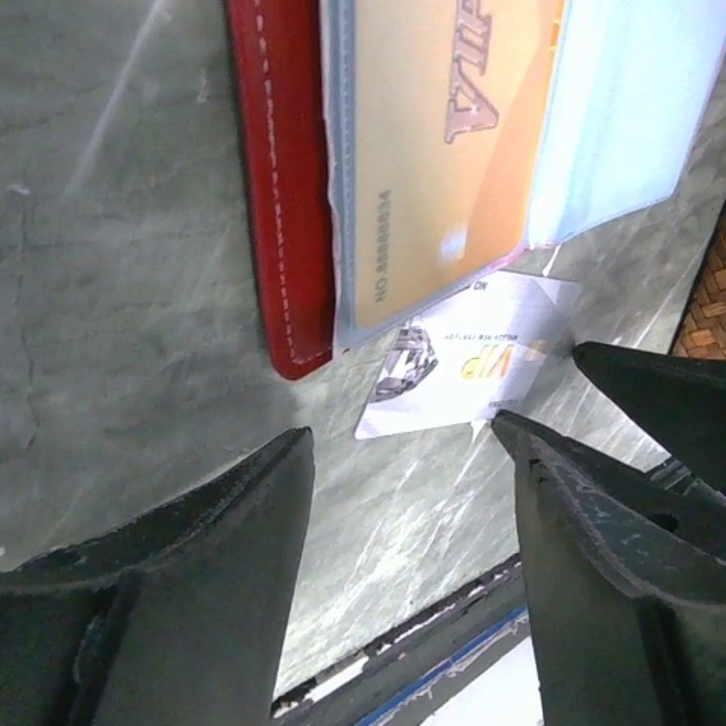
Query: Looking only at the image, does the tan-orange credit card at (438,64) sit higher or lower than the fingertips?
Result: higher
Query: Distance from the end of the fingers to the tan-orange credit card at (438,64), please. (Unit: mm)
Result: 79
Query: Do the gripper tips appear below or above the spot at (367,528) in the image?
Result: above
